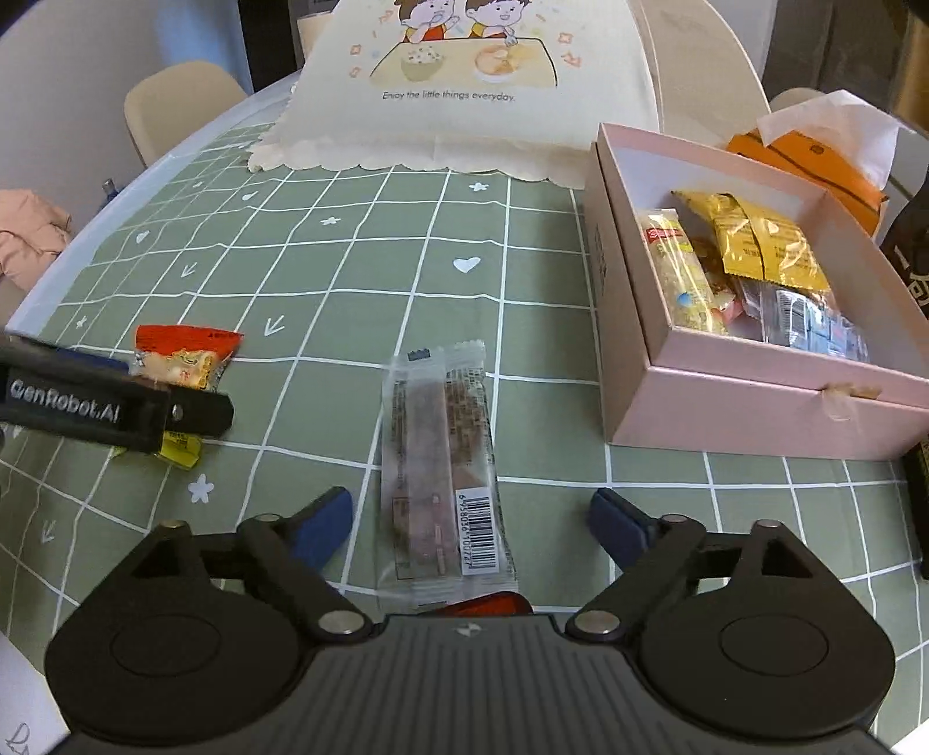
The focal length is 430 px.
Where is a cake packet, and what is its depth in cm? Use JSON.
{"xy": [443, 549], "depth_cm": 14.8}
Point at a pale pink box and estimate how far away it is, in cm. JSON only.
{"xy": [685, 389], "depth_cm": 13.7}
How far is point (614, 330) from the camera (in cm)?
17.9
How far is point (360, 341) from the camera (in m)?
0.206
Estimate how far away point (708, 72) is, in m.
0.385
